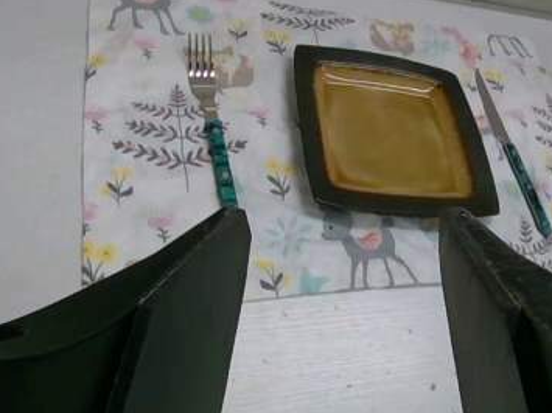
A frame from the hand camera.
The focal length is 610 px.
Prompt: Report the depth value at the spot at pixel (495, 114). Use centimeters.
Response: about 67.3 cm

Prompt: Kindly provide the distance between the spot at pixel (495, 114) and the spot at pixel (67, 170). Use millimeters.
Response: about 455 mm

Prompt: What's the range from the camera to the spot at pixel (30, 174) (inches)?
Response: about 19.5 in

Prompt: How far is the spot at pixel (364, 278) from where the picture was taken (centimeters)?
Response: about 51.9 cm

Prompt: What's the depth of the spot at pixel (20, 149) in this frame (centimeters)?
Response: about 50.5 cm

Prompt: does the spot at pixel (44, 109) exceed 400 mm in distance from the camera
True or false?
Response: true

